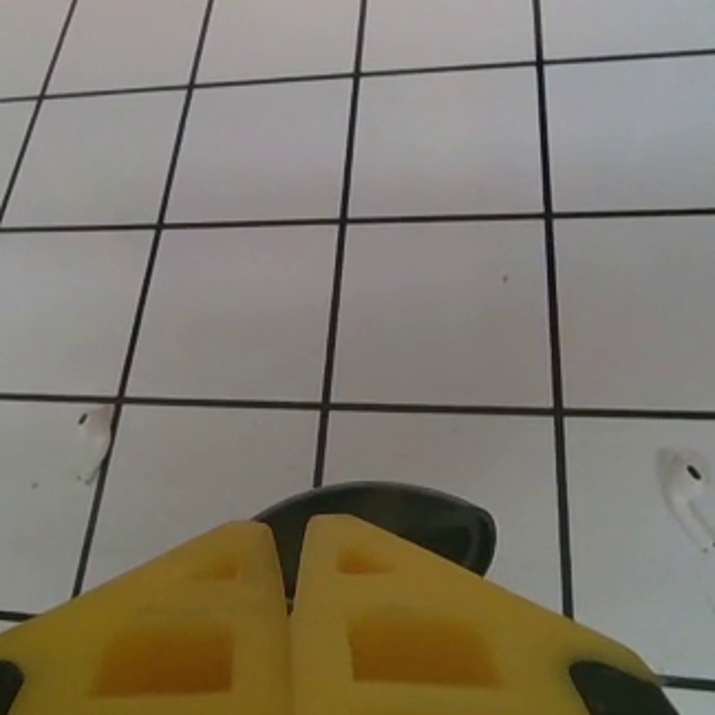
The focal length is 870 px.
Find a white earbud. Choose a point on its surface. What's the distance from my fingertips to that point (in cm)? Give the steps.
Where the fingertips would meet: at (292, 571), depth ~ 9.3 cm
White earbud: at (683, 473), depth ~ 34.0 cm
Ahead = object depth - fingertip depth = 34.0 - 9.3 = 24.7 cm
Right of the fingertips ~ 15.9 cm
Down from the fingertips ~ 5.3 cm
Distance = sqrt(ahead**2 + right**2 + down**2) = sqrt(24.7**2 + 15.9**2 + 5.3**2) = 29.8 cm
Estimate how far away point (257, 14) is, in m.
0.543
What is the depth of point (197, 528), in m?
0.373
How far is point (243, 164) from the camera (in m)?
0.479
